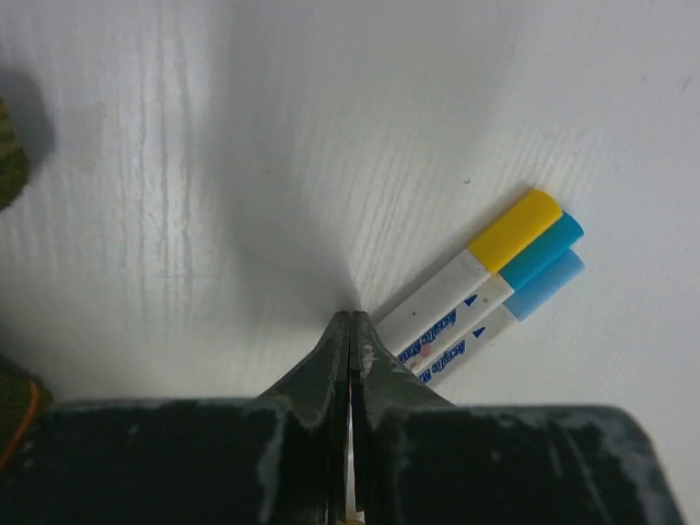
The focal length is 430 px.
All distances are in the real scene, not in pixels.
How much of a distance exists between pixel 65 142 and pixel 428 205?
0.099 m

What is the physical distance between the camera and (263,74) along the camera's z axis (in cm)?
10.6

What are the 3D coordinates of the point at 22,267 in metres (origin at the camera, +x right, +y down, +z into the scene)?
(-0.091, 0.002, 0.115)

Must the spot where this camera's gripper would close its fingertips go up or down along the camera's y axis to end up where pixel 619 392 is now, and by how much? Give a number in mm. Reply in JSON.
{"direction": "down", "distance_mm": 45}

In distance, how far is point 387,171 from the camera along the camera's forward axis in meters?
0.126

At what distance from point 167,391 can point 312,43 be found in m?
0.121

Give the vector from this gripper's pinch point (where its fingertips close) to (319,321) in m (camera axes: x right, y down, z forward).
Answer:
(-0.010, 0.001, -0.002)

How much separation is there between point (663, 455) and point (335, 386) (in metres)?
0.267

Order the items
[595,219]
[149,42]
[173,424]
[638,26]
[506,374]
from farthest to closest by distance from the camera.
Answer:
1. [506,374]
2. [595,219]
3. [638,26]
4. [149,42]
5. [173,424]

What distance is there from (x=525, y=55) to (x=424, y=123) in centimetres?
3.3

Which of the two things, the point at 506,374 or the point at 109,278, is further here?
the point at 506,374

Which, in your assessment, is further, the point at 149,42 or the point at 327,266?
the point at 327,266

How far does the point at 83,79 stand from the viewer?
0.097m

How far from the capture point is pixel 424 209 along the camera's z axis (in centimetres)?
13.5

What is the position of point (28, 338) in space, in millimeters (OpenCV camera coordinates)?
(-98, 23, 126)

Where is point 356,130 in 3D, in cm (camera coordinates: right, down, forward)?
(0.0, -3.6, 11.8)

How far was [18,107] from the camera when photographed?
97mm

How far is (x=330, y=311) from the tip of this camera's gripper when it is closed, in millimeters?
8

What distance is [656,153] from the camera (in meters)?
0.144

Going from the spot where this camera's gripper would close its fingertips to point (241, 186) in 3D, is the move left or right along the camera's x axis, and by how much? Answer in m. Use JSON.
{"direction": "left", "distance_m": 0.030}

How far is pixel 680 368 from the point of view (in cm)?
21.0

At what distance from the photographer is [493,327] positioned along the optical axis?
0.508 ft

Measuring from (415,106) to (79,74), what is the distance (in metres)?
0.083

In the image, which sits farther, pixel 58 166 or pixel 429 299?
pixel 429 299

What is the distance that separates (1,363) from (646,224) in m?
0.223

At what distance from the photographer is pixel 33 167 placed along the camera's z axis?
104mm

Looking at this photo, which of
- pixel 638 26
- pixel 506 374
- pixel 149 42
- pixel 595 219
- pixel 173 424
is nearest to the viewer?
pixel 173 424
